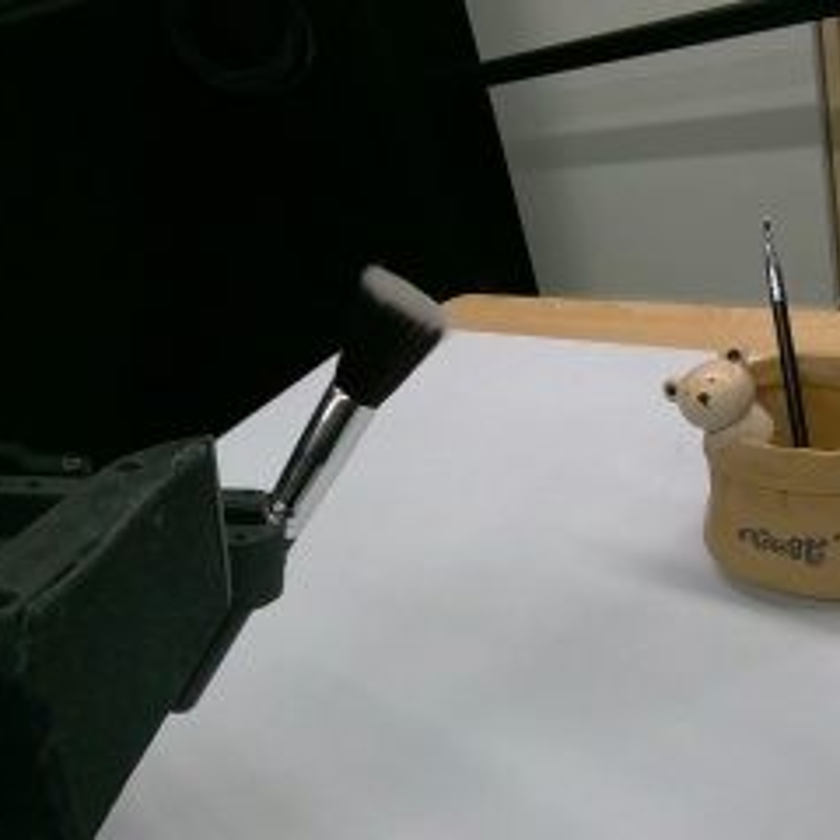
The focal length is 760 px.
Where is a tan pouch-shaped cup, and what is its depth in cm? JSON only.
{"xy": [810, 505], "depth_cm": 27.3}
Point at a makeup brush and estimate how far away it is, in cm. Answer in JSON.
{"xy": [397, 320], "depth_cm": 19.1}
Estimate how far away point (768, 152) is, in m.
1.43
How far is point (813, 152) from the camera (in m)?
1.39
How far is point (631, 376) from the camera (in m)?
0.49
